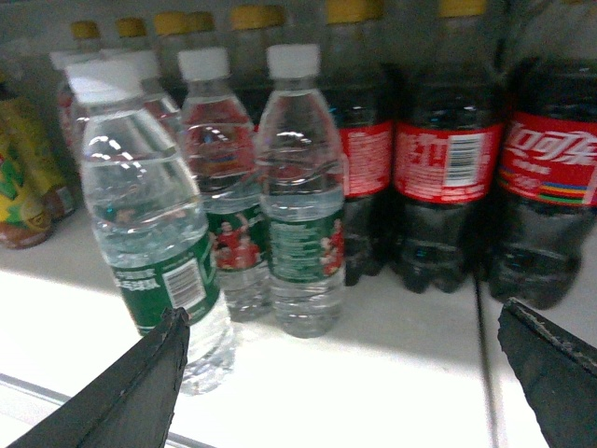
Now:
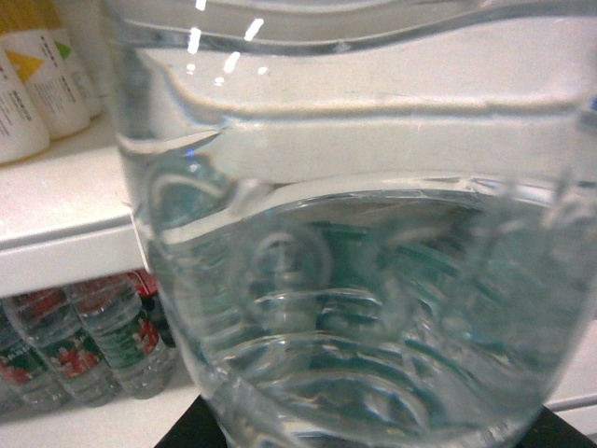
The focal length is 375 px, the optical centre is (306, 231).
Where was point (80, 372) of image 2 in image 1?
[234, 268]
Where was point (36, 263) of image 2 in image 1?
out of view
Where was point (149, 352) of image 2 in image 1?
[328, 273]
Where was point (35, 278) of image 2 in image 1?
out of view
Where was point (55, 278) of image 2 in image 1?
out of view
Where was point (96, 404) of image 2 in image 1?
[236, 317]
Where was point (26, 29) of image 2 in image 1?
out of view
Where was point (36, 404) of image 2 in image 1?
hidden
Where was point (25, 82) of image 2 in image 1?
out of view
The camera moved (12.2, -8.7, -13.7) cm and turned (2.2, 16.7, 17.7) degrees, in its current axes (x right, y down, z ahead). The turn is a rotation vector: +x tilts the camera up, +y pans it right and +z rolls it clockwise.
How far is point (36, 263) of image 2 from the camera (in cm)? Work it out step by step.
In image 1: out of view, so can't triangulate
Depth ≈ 20.7 cm
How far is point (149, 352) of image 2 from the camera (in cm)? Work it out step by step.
In image 1: (328, 273)
Lens distortion: small
Corrected for the turn = (328, 273) rotated by (-2.2, -16.7, -17.7) degrees = (233, 297)
Parallax in x = 233 - 149 = 84 px
Pixels from centre = 233 - 306 = -73 px
Depth = (focal length · move right - pixels from centre · move ahead) / parallax = (375 · 12.2 - (-73) · (-13.7)) / 84 = (4575 - 1000.1) / 84 = 3574.9 / 84 = 42.6 cm
